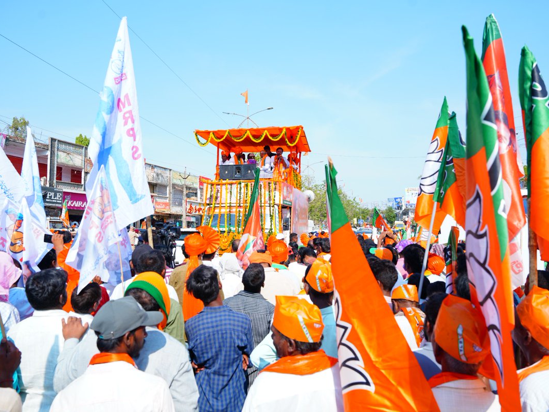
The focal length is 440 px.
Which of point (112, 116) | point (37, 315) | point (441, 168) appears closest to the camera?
point (37, 315)

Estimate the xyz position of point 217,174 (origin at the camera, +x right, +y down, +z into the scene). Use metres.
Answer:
(-1.94, -1.06, 14.92)

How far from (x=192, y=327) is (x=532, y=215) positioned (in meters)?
2.32

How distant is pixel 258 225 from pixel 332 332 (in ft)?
13.0

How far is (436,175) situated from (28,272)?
14.9ft

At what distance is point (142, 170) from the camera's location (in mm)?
4187

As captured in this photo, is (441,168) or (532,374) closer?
(532,374)

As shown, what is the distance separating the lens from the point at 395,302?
133 inches

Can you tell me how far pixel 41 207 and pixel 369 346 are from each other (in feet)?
18.1

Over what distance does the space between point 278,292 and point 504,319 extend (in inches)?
141

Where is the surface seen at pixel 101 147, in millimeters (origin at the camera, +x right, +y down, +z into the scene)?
(-1659, -565, 4166)

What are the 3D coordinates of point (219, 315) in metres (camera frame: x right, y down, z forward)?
(-0.39, 0.79, 3.14)

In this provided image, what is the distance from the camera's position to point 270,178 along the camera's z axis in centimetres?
1351

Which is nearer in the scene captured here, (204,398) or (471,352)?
(471,352)

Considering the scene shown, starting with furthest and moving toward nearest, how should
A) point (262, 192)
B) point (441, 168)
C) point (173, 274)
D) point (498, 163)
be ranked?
1. point (262, 192)
2. point (173, 274)
3. point (441, 168)
4. point (498, 163)

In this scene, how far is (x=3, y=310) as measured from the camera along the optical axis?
3006mm

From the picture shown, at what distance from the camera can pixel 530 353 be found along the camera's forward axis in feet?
7.20

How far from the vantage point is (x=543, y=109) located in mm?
2843

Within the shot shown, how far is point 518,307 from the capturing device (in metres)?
2.31

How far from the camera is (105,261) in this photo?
3.75 m

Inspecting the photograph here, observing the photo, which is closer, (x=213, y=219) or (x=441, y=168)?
(x=441, y=168)

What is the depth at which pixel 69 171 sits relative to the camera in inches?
1201

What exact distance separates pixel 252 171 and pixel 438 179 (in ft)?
33.5
